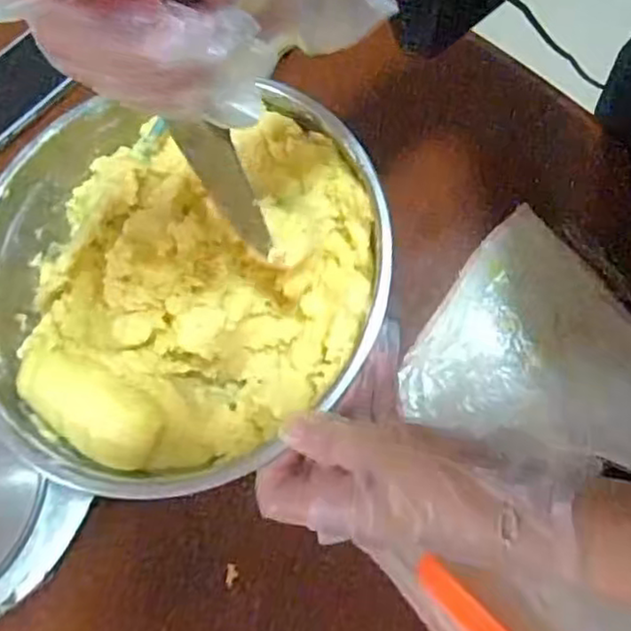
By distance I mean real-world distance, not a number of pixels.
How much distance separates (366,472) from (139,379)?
0.511ft

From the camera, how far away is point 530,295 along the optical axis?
1.590ft

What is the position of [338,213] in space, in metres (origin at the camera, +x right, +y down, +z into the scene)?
(0.017, -0.071, 0.432)

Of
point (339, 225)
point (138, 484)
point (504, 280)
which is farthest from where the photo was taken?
point (504, 280)

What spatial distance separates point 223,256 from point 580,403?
0.266m

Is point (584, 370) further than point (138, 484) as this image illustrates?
Yes

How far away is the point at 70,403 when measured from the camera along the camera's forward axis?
41.5 centimetres

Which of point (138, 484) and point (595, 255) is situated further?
point (595, 255)

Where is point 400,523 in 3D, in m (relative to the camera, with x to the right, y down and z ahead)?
(0.044, 0.091, 0.341)

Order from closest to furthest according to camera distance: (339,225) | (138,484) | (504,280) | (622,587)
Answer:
(622,587), (138,484), (339,225), (504,280)

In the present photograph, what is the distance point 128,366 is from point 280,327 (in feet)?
0.328

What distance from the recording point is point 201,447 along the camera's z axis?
16.90 inches

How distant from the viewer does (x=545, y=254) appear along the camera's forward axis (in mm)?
488

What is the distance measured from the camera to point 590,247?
1.571ft

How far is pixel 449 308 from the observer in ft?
1.614

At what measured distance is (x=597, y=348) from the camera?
1.542 ft

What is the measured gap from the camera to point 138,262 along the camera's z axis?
16.29 inches

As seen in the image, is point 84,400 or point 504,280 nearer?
point 84,400

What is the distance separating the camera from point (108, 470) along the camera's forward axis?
40.3 cm

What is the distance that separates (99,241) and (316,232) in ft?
0.514

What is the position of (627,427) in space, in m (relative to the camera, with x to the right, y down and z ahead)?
(0.215, 0.071, 0.455)

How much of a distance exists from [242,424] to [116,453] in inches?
2.78

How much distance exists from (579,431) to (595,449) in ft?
0.047
